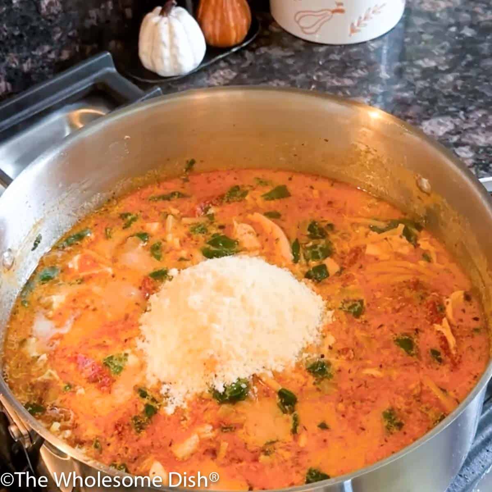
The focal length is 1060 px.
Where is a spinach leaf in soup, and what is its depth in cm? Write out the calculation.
Position in the image: (167, 196)
Opposite edges: (148, 199), (187, 194)
Size in the image = √((187 − 148)² + (199 − 194)²) = 39 px
Actual size ≈ 2.7 cm
Distance from the camera = focal length × actual size / size in the image = 1060 × 2.7 / 39 = 73.4 cm
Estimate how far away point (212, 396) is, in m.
0.610
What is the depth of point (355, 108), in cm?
67.6
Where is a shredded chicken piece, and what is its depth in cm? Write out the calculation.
Position in the image: (275, 234)
Opposite edges: (255, 212), (292, 261)
Size in the image = √((292 − 255)² + (261 − 212)²) = 61 px
Actual size ≈ 4.1 cm
Distance from the camera = focal length × actual size / size in the image = 1060 × 4.1 / 61 = 71.2 cm
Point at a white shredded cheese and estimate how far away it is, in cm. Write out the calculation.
Position in the image: (225, 325)
Opposite edges: (144, 354), (317, 294)
Size in the image = √((317 − 144)² + (354 − 294)²) = 183 px
Actual size ≈ 10.7 cm
Distance from the camera = focal length × actual size / size in the image = 1060 × 10.7 / 183 = 62.0 cm
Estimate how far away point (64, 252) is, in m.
0.698
